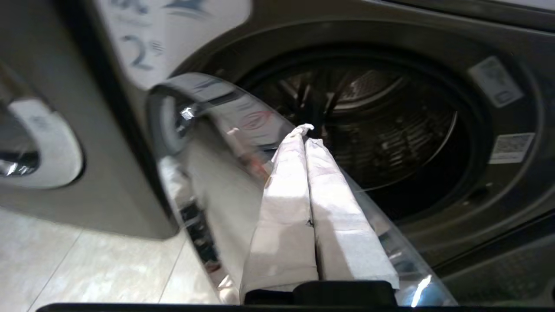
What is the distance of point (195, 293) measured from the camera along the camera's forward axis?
83.2cm

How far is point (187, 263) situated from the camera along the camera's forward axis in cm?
87.1

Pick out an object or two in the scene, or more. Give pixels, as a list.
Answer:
- door glass (208,143)

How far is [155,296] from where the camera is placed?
814mm
